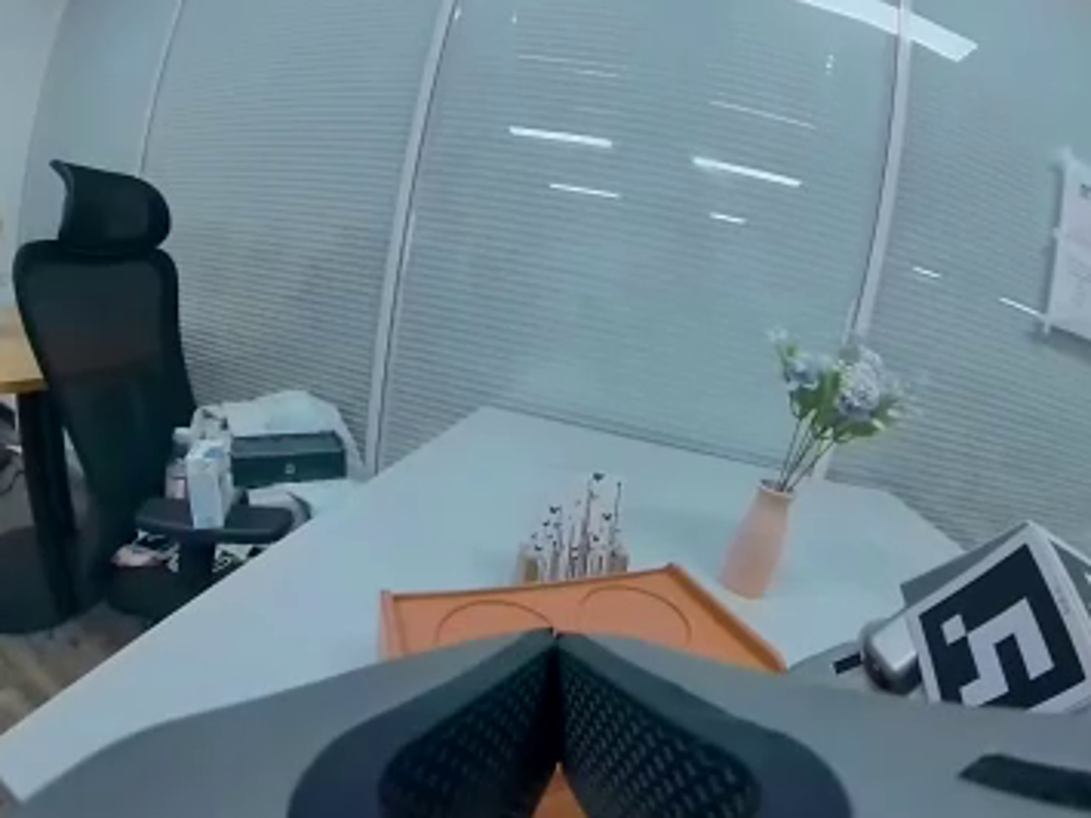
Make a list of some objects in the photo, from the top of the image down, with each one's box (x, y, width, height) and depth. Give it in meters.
tissue box: [184, 440, 43, 89], 0.543 m
pink flower vase: [719, 480, 74, 120], 0.496 m

